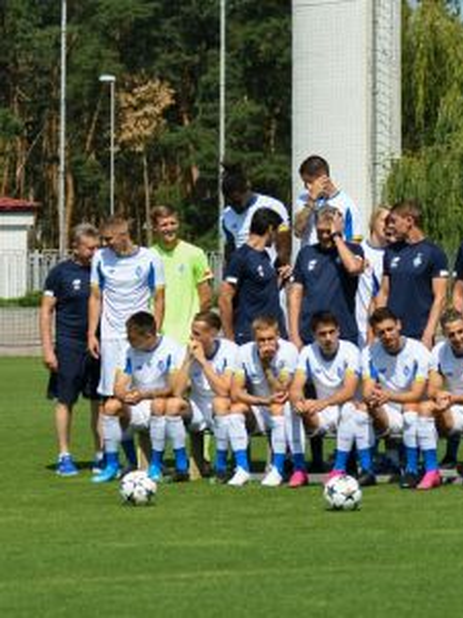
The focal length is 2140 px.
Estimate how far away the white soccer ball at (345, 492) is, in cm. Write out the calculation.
Opposite edges: (322, 493), (362, 492)
Physical span ≈ 27.7 cm
Apparent span = √((362 - 322)² + (493 - 492)²) = 40 px
Distance from the camera = focal length · physical span / apparent span = 2140 · 27.7 / 40 = 1482.0 cm
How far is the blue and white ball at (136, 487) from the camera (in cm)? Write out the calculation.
Opposite edges: (119, 488), (157, 488)
Physical span ≈ 27.3 cm
Apparent span = 157 - 119 = 38 px
Distance from the camera = focal length · physical span / apparent span = 2140 · 27.3 / 38 = 1537.4 cm
